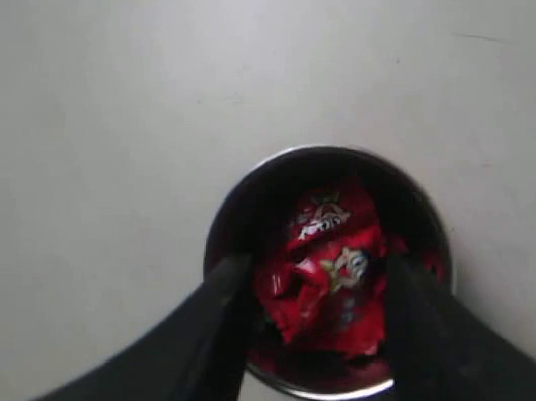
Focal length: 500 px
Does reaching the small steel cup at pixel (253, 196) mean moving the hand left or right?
Left!
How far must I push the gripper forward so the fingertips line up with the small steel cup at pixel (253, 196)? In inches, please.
1.2 in more.
